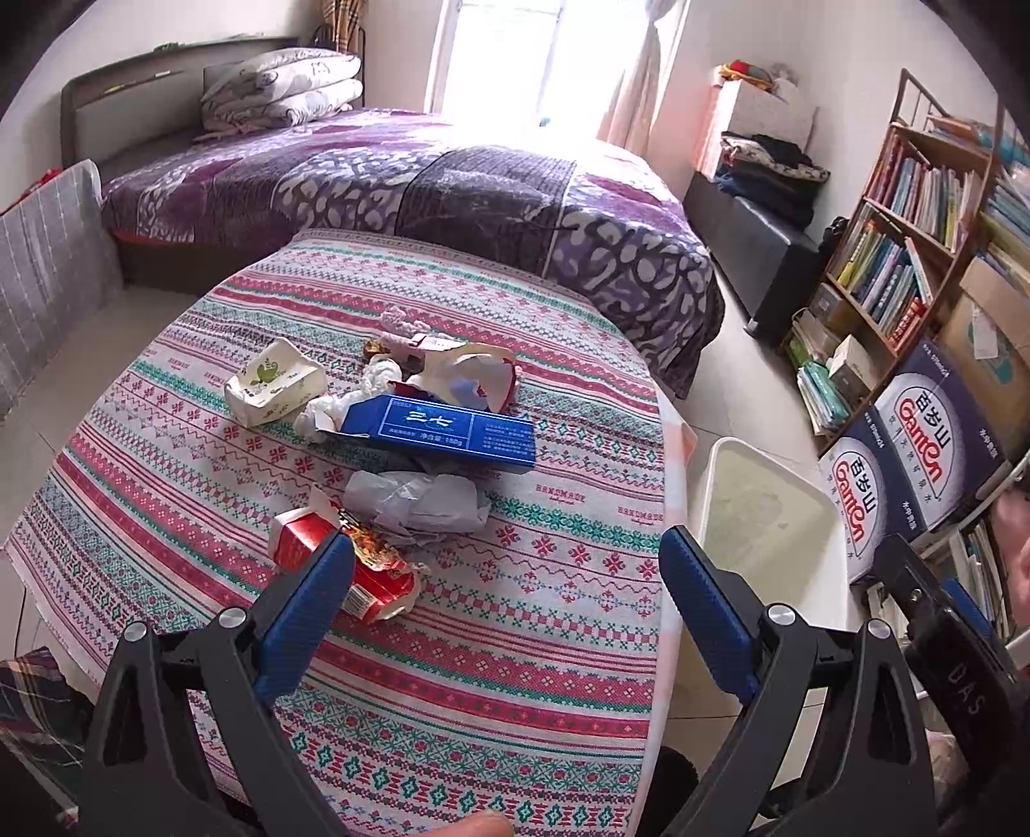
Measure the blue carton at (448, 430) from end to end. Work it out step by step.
Physical size ~ 13.3 cm
Edge pixels: (346, 415), (535, 444)
Size in pixels = sqrt((535 - 346)**2 + (444 - 415)**2) = 191 px
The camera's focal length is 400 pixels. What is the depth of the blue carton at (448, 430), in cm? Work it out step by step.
Distance from the camera = focal length * physical size / size in pixels = 400 * 13.3 / 191 = 27.9 cm
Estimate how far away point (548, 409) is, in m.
0.377
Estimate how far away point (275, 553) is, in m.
0.214
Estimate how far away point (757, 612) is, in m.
0.071
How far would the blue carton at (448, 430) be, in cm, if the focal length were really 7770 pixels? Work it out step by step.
Distance from the camera = focal length * physical size / size in pixels = 7770 * 13.3 / 191 = 541.1 cm
